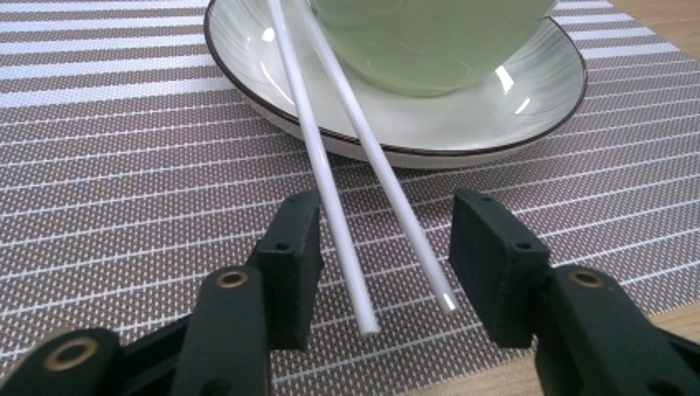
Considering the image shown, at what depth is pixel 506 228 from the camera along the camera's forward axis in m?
0.078

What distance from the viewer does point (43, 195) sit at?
0.434ft

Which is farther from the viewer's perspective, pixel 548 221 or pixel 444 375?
pixel 548 221

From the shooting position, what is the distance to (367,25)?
0.451 feet

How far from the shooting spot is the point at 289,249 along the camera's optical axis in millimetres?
70

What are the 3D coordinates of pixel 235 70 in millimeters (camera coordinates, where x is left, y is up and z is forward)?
(49, 55, 155)

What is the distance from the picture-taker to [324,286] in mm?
118

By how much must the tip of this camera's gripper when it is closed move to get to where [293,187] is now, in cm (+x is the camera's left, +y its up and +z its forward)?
(3.3, 1.1, 3.3)

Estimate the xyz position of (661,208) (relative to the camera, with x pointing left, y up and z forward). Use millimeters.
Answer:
(-139, -5, 157)

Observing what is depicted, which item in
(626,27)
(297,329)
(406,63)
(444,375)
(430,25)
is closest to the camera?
(297,329)

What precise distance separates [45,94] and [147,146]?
63mm

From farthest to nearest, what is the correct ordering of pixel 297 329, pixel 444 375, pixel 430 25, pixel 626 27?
1. pixel 626 27
2. pixel 430 25
3. pixel 444 375
4. pixel 297 329

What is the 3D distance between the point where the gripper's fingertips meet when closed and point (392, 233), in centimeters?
2.6

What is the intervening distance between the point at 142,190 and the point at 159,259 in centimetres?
3.3

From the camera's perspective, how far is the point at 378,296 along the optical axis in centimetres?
12.1

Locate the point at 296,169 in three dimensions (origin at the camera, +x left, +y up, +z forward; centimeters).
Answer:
(2.2, 1.2, 15.2)

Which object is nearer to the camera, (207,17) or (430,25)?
(430,25)

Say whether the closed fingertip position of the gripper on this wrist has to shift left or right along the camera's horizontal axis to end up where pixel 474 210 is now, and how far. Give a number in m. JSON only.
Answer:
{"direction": "right", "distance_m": 0.019}

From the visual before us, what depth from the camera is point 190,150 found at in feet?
0.500

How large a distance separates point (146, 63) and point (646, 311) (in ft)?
0.813

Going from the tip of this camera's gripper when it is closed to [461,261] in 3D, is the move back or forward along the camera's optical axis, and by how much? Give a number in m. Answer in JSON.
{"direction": "back", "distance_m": 0.019}

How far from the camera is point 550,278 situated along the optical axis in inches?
2.78

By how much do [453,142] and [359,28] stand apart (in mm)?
62

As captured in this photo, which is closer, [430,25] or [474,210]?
[474,210]

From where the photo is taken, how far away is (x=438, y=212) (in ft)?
0.474

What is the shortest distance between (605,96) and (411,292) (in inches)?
7.13
